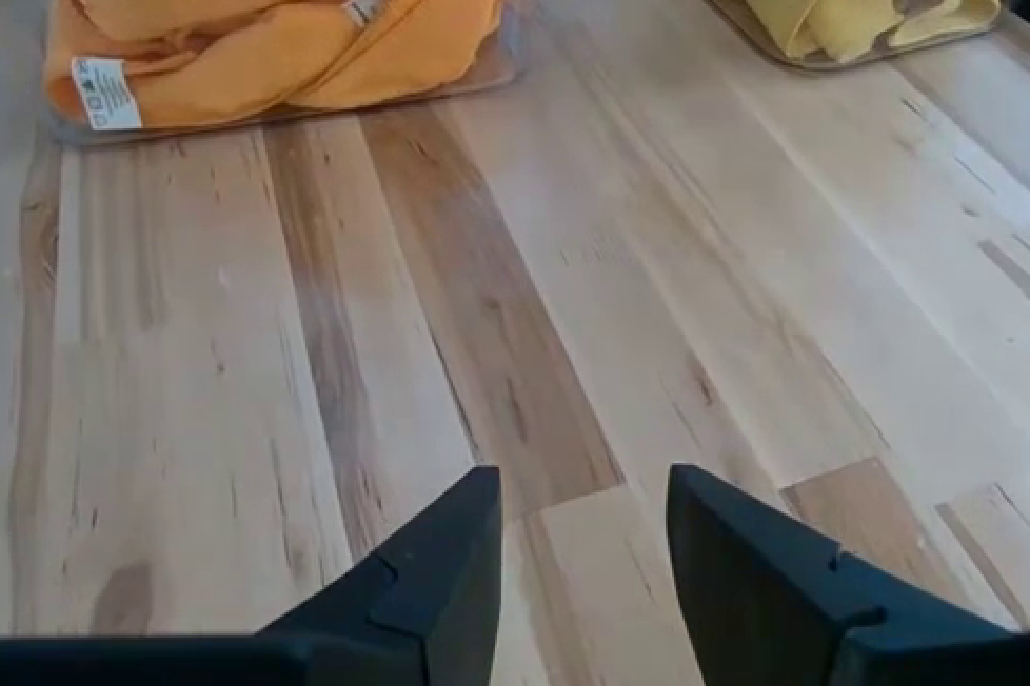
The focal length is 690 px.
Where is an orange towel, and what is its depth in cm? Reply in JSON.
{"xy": [228, 57], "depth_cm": 29.2}
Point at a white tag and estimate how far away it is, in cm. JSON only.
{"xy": [97, 72], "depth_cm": 28.9}
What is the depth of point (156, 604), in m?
0.198
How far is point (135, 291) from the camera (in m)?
0.265
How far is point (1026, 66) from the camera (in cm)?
35.0
